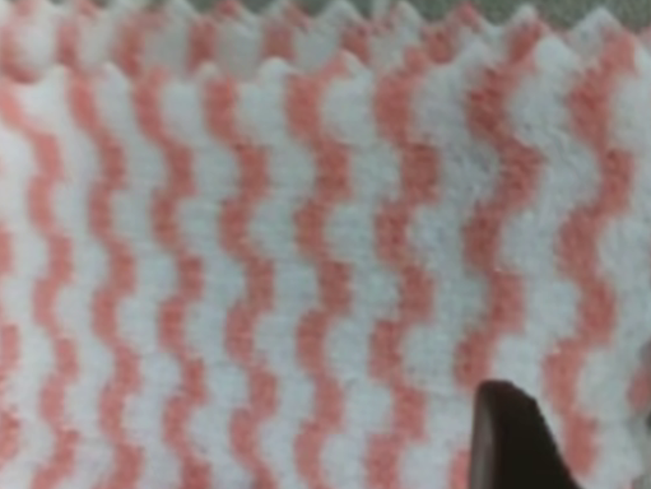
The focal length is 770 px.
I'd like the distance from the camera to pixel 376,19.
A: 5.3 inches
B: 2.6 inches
A
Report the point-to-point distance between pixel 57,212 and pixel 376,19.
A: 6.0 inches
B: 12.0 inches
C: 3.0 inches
C
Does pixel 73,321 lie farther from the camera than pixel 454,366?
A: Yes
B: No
A
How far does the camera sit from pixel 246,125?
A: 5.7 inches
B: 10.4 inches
A
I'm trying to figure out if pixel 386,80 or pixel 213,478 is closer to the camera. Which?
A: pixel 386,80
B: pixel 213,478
A
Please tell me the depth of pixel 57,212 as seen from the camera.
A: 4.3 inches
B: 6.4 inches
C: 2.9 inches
B
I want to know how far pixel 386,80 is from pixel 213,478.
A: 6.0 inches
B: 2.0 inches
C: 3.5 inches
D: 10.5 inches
C
